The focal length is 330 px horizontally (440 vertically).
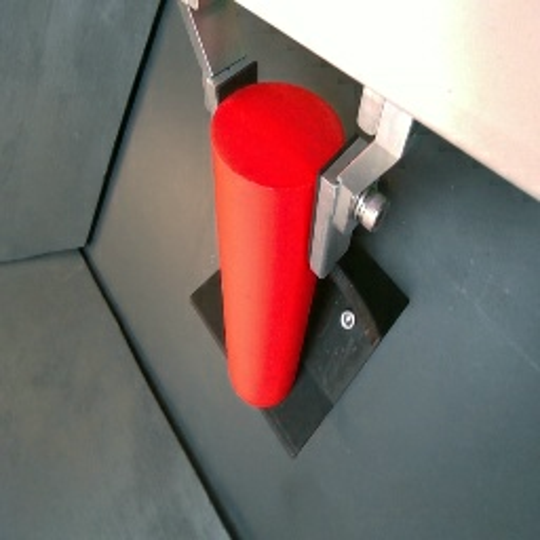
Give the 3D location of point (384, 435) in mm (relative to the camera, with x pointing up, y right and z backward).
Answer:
(-85, 83, -224)

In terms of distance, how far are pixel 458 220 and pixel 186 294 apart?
0.750 feet

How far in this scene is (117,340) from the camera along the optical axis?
1.186ft

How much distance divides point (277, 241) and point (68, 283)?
0.356 m

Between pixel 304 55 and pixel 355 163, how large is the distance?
6.34 inches

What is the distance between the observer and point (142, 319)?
0.354 meters

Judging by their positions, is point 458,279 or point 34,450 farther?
point 34,450

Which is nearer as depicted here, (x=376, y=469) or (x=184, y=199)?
(x=376, y=469)

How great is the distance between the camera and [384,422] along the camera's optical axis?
224 mm

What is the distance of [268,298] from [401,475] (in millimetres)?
152

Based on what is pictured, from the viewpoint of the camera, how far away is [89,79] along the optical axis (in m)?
0.316

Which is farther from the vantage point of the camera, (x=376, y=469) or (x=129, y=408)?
(x=129, y=408)

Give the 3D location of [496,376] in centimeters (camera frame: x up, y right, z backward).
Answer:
(-4.6, 13.3, -18.7)

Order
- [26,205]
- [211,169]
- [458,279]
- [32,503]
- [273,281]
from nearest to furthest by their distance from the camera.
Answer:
[273,281] → [458,279] → [211,169] → [32,503] → [26,205]

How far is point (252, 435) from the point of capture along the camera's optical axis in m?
0.287

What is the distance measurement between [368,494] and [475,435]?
0.262ft

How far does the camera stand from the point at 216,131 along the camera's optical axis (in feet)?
0.394

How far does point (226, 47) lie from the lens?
12.9 centimetres

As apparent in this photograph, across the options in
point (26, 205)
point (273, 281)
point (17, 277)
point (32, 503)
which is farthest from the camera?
point (17, 277)

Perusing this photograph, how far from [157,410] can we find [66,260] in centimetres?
18.6

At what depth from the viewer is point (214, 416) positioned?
1.014ft

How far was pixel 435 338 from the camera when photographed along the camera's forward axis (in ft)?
0.665

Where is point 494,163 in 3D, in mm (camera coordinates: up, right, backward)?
(16, 47, -67)
